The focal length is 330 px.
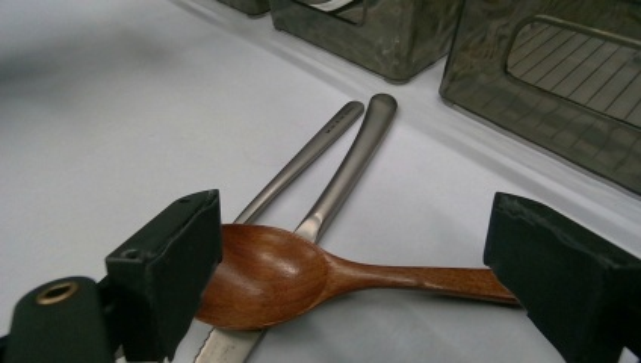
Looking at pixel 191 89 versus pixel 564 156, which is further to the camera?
pixel 191 89

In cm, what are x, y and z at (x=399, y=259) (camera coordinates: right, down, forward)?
(3.4, 3.3, 14.1)

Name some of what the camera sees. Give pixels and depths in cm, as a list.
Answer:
- wooden spoon [303,276]: 12.2 cm

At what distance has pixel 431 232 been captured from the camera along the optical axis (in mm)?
148

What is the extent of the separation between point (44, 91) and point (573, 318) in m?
0.34

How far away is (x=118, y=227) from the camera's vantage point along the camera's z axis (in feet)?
0.54

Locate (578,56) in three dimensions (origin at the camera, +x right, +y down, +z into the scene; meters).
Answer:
(0.182, -0.088, 0.230)

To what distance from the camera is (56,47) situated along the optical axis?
1.014 ft

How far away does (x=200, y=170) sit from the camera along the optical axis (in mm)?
186

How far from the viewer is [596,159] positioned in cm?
15.6

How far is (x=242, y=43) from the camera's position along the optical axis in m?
0.28

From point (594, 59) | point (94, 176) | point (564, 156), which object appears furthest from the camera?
point (594, 59)

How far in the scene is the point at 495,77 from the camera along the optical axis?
17.3cm

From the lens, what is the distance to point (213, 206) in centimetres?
8.3

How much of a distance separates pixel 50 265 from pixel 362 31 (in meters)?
0.22

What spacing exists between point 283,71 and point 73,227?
6.55 inches

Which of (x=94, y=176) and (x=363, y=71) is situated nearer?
(x=94, y=176)

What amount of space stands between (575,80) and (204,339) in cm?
26.0
